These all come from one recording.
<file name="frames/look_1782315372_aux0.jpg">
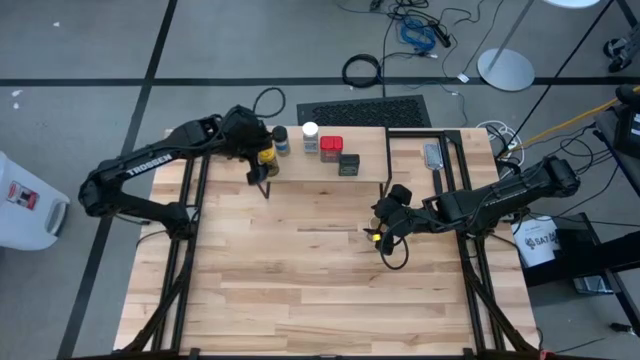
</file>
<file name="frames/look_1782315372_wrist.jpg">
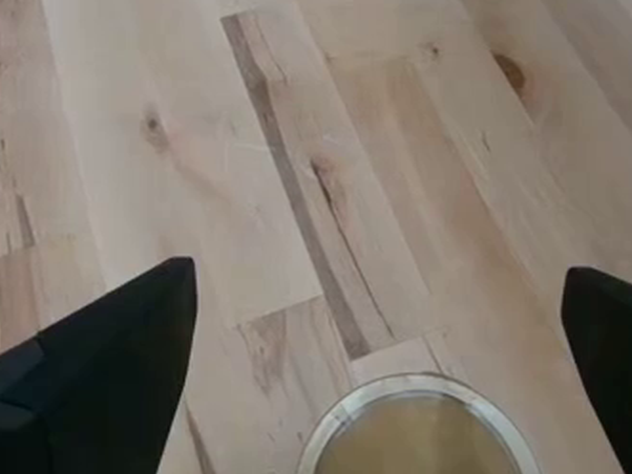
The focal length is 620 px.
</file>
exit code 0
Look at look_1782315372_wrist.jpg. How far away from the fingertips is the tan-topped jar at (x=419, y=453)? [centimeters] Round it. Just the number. 6
